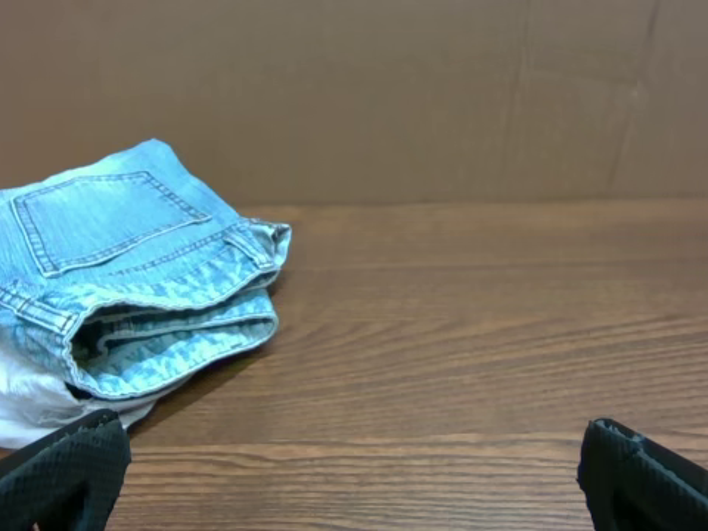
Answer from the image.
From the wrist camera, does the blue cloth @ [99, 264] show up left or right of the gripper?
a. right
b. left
b
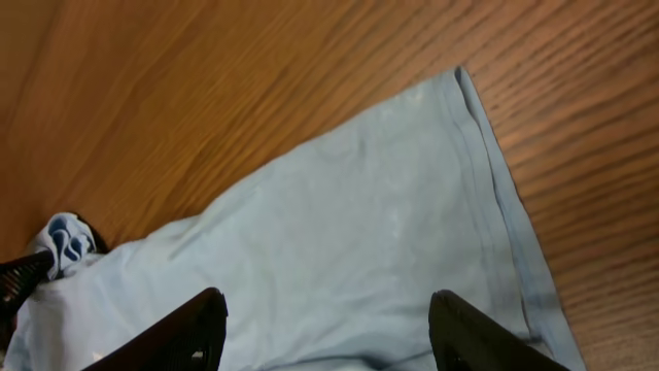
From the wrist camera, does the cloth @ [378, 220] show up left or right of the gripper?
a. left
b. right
b
